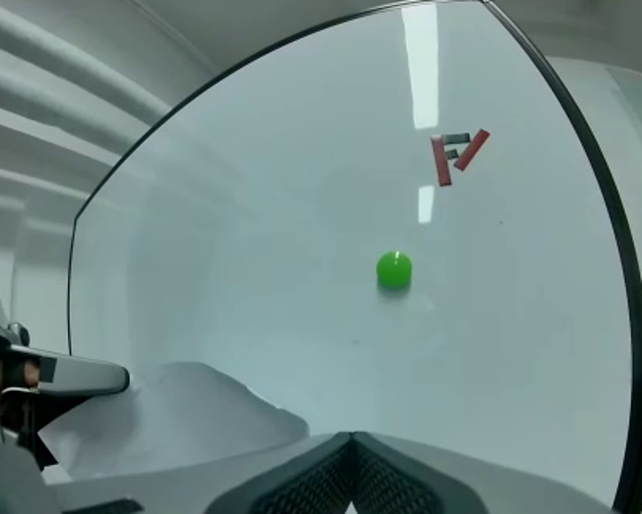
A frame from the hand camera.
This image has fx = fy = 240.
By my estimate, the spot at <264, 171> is 11 in from the camera.
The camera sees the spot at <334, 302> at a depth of 8 in.
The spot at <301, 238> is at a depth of 10 in.
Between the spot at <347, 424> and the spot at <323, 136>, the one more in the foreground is the spot at <347, 424>.
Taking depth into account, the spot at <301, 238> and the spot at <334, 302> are 3 in apart.
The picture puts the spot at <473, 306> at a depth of 6 in.
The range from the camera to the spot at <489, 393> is 5 in.
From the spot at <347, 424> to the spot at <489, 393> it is 5 in.
